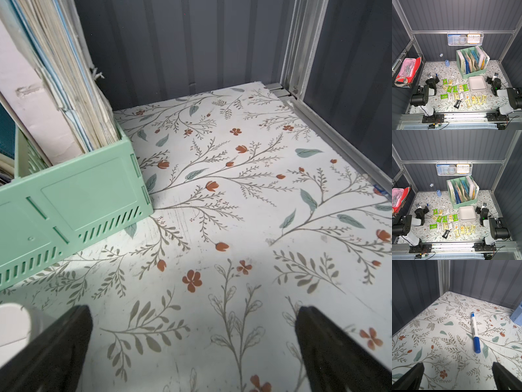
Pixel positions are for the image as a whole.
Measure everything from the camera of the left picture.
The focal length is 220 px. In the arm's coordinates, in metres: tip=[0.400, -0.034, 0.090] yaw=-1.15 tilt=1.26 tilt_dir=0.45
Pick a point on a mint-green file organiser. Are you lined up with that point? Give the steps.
Mint-green file organiser: at (27, 217)
Going straight down, the gripper lands at: (206, 360)
Error right in the picture: about -0.137 m
Error up in the picture: about 0.077 m
Picture right, in the arm's axes = (cos(yaw), sin(yaw)) = (cos(-1.15), sin(-1.15)) = (0.408, -0.913)
Picture up, in the arm's axes = (-sin(yaw), cos(yaw)) = (0.913, 0.408)
Move = error right * picture right + error up * picture up = -0.137 * (0.408, -0.913) + 0.077 * (0.913, 0.408) = (0.014, 0.156) m
Goal = tip + move = (0.400, -0.034) + (0.014, 0.156) = (0.414, 0.122) m
Distance to move = sqrt(0.014^2 + 0.156^2) = 0.157 m
Lined up (within 0.02 m)? 0.157 >= 0.02, so no
